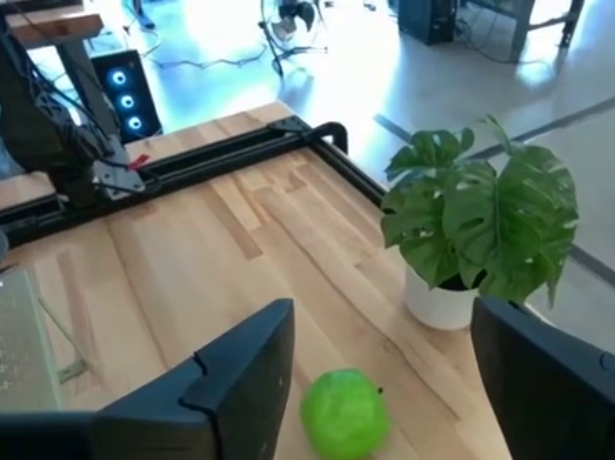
Question: I need to know whether the green ball is less than 600 mm from the hand's fingertips. Yes or no?
Answer: yes

